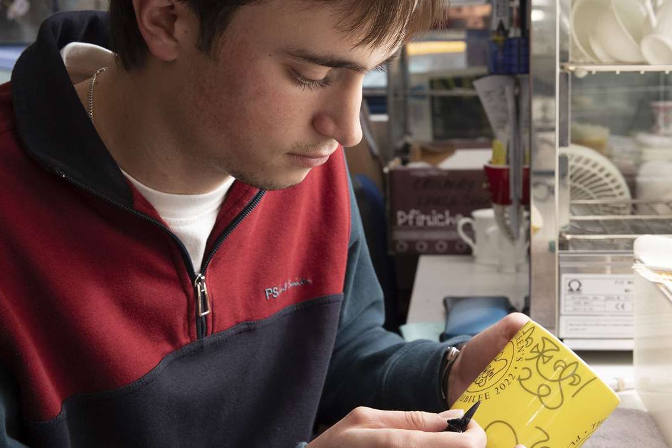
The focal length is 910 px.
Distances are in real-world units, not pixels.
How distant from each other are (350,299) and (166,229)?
15.5 inches

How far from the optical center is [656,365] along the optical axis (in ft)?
3.40

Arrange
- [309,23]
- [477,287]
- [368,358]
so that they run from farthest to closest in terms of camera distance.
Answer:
[477,287]
[368,358]
[309,23]

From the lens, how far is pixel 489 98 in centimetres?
181

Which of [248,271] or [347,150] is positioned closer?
[248,271]

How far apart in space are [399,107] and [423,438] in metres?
2.24

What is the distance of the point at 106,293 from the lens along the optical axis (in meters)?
0.94

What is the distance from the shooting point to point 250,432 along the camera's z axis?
1137mm

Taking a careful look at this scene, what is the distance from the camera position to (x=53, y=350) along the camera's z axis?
91 cm

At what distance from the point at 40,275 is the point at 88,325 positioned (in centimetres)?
7

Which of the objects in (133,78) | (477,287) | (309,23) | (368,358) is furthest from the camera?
(477,287)

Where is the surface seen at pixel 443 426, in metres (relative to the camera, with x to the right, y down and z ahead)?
(0.09, 0.17, 0.77)

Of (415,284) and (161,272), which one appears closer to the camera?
(161,272)

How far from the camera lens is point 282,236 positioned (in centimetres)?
115

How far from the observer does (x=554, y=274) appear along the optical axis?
1.38 meters

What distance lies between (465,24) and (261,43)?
79.6 inches

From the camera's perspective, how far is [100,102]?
1.03m

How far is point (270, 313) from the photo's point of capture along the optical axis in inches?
44.0

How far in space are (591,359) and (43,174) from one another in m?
0.89

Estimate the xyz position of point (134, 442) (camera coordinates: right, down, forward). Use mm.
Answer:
(-211, 229, 977)

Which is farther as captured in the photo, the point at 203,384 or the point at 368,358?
the point at 368,358

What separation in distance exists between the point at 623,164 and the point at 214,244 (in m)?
0.86

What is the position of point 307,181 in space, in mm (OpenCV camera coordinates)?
(-37, -56, 1207)
